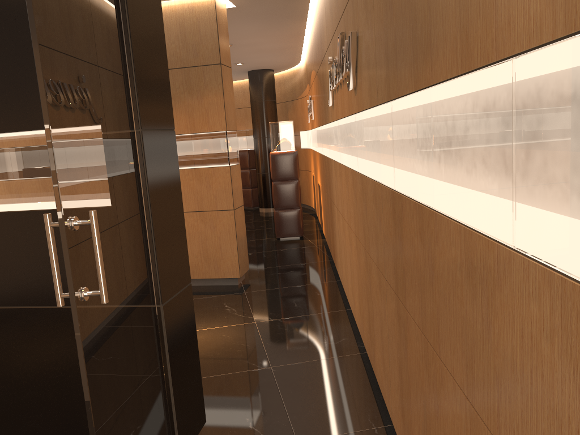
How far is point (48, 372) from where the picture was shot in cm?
273

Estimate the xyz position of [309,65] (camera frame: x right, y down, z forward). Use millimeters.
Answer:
(353, -2744, 9064)

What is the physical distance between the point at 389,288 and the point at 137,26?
179 cm

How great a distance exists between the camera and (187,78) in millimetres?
5748

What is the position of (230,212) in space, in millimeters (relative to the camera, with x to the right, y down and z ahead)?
(-705, -57, 5927)

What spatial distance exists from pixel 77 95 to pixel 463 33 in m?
1.28

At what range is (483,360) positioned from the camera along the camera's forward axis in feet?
4.28

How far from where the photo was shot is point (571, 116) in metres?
0.83

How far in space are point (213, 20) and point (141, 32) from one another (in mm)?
3400

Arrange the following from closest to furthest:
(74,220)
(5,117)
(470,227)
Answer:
1. (470,227)
2. (74,220)
3. (5,117)

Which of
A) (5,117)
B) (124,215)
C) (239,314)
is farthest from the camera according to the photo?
(239,314)

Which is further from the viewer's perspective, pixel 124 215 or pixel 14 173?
pixel 14 173

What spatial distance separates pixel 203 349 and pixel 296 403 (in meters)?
1.25

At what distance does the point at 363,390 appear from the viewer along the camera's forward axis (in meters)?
3.40

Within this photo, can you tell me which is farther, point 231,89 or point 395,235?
point 231,89

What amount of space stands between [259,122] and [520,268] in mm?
10940

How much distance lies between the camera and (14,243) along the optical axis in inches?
104

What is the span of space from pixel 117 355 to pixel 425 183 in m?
1.34

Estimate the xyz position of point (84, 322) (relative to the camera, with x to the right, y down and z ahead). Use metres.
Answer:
(-0.69, 0.35, 1.69)

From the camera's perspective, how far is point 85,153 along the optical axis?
1.80m

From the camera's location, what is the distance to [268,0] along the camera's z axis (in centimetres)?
585

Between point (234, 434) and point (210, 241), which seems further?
point (210, 241)

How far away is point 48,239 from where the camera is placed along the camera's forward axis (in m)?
1.66
